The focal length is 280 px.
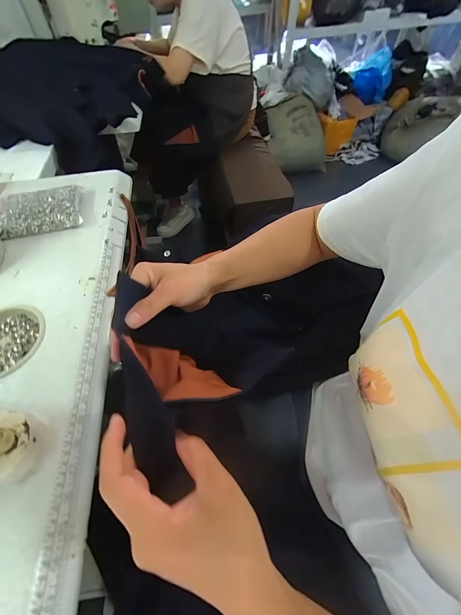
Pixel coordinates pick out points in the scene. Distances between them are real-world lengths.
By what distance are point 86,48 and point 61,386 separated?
3.558 feet

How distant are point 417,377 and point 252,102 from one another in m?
1.297

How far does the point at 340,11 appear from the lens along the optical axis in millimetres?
1552

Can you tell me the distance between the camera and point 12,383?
0.344 m

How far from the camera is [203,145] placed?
1.151 meters

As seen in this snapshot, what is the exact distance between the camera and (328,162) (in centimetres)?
189.2

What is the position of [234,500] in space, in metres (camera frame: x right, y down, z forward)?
(0.000, 0.126, 0.193)

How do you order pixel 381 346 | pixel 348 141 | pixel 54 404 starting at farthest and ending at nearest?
pixel 348 141 → pixel 54 404 → pixel 381 346

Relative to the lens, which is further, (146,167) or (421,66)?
(421,66)

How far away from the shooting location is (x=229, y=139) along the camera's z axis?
120.8cm

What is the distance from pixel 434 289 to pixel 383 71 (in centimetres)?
249.3

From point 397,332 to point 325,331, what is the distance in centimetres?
20.2

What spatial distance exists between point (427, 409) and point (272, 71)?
2.195m

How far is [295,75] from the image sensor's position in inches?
66.33

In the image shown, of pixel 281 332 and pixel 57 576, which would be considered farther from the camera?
pixel 281 332

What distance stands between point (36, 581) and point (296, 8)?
241.0 cm

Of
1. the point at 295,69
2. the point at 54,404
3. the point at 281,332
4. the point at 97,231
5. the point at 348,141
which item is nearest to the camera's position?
the point at 54,404

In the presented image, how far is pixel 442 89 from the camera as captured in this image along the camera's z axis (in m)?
2.007

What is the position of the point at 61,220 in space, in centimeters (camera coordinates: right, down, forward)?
(-32.9, -16.9, 49.5)

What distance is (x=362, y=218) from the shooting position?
0.993 feet

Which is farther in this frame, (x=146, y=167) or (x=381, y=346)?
(x=146, y=167)

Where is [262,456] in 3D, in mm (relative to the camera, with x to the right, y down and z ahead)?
(43, 220, 438)

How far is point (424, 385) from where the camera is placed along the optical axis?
8.79 inches
